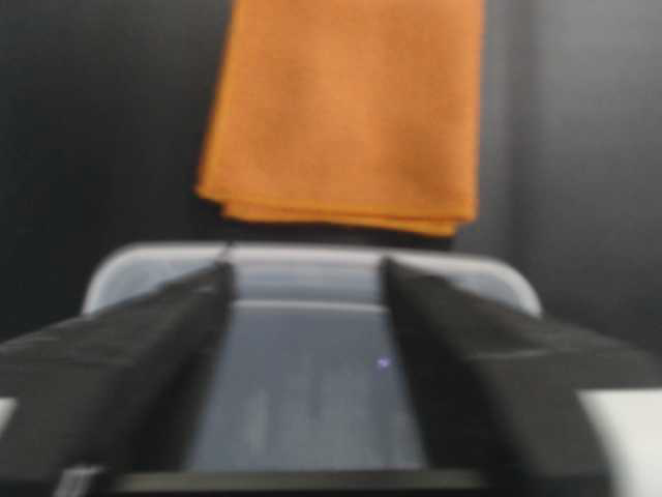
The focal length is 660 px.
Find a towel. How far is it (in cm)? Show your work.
Position in the image: (348, 115)
Edges: (213, 110), (478, 119)
Size in the image = √((478 − 213)² + (119 − 110)²) = 265 px
True size ≈ 15.1 cm
Depth = focal length × true size / size in the image = 660 × 15.1 / 265 = 37.6 cm
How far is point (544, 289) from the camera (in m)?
0.366
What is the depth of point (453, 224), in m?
0.364
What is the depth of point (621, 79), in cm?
40.1
